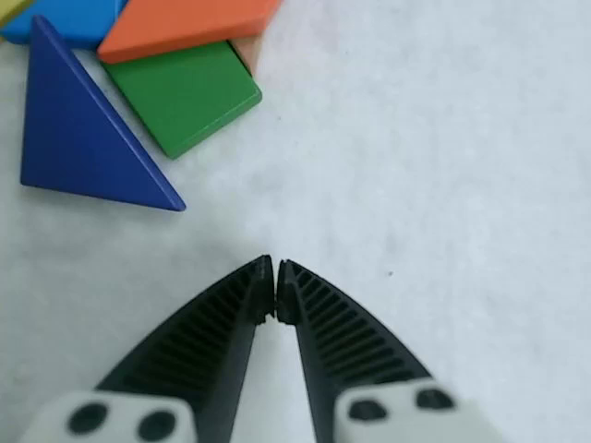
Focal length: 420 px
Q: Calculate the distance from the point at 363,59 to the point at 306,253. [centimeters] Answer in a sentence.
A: The point at 306,253 lies at a distance from the point at 363,59 of about 7.8 cm.
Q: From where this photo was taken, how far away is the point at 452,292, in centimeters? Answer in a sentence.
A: The camera is separated from the point at 452,292 by 15.9 cm.
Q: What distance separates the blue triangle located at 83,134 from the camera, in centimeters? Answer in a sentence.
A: The range from the camera to the blue triangle located at 83,134 is 13.6 cm.
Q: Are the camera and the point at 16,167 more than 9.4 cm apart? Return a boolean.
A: True
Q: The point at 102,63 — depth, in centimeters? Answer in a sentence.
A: The estimated depth of the point at 102,63 from the camera is 14.7 cm.
